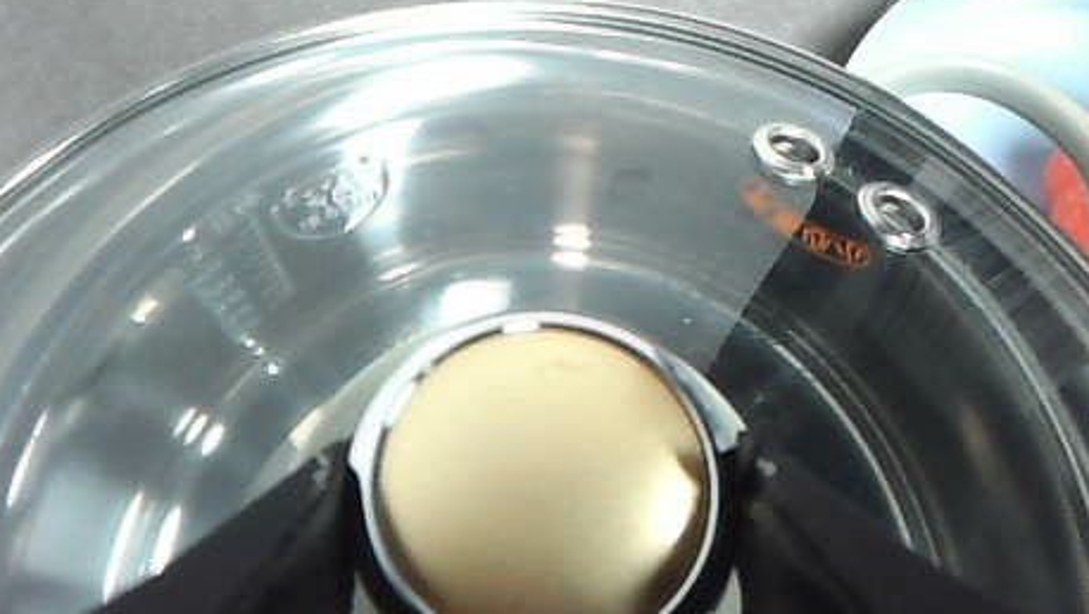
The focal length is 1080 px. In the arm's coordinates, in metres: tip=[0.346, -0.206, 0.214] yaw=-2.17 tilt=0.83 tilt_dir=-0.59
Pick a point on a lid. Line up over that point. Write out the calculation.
Lid: at (312, 229)
Where the gripper would land: (542, 472)
Offset right in the picture ≈ -0.046 m
Offset up in the picture ≈ 0.063 m
Picture right, in the arm's axes = (cos(yaw), sin(yaw)) = (cos(-2.17), sin(-2.17)) = (-0.564, -0.826)
Picture up, in the arm's axes = (-sin(yaw), cos(yaw)) = (0.826, -0.564)
Move = offset right × picture right + offset up × picture up = -0.046 × (-0.564, -0.826) + 0.063 × (0.826, -0.564) = (0.078, 0.002) m
Target = tip + move = (0.346, -0.206) + (0.078, 0.002) = (0.424, -0.204) m
Distance to move = √(0.078² + 0.002²) = 0.078 m
Lined up to begin with (within 0.02 m)? 0.078 ≥ 0.02, so no
